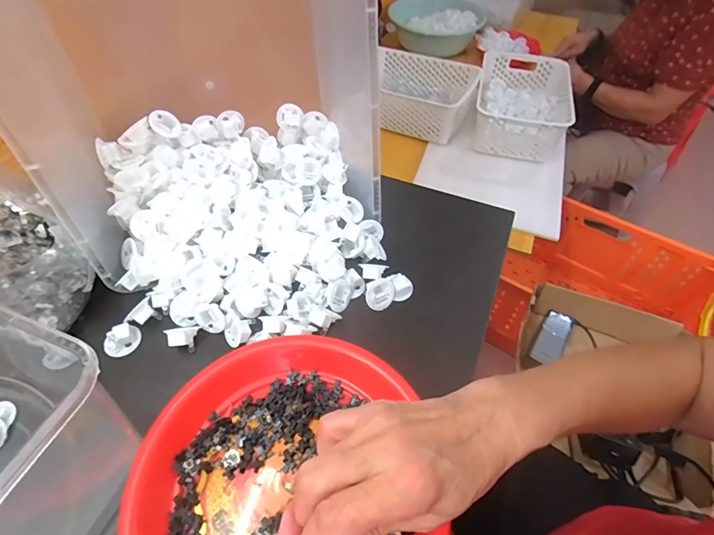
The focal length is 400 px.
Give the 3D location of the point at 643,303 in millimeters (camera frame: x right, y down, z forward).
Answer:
(896, 112, 1240)

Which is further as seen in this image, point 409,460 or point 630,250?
point 630,250

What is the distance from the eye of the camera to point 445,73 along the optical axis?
1.040 metres

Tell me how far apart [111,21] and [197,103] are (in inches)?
4.38

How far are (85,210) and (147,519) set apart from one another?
0.920 ft

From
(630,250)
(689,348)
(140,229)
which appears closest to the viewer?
(689,348)

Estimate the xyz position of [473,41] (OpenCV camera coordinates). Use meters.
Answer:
(0.367, -0.710, 1.247)

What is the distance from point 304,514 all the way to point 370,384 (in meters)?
0.144

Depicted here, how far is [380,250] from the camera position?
45.0 cm

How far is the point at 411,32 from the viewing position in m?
1.245

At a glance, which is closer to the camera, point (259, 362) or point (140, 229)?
point (259, 362)

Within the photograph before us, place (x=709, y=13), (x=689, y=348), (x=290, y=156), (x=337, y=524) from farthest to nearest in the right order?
(x=709, y=13)
(x=290, y=156)
(x=689, y=348)
(x=337, y=524)

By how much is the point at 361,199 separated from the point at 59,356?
1.193 ft

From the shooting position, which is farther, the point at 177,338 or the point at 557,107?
the point at 557,107

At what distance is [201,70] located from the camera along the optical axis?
481 millimetres

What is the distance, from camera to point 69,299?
38.6cm

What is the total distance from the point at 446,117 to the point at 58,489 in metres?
0.909

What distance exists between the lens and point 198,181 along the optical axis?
0.449 m

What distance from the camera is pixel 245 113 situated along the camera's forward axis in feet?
1.700

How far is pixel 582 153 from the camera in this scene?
111.1 centimetres

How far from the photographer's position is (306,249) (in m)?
0.415

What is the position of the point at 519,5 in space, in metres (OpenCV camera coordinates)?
(0.674, -1.089, 1.647)

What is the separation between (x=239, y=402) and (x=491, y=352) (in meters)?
0.999
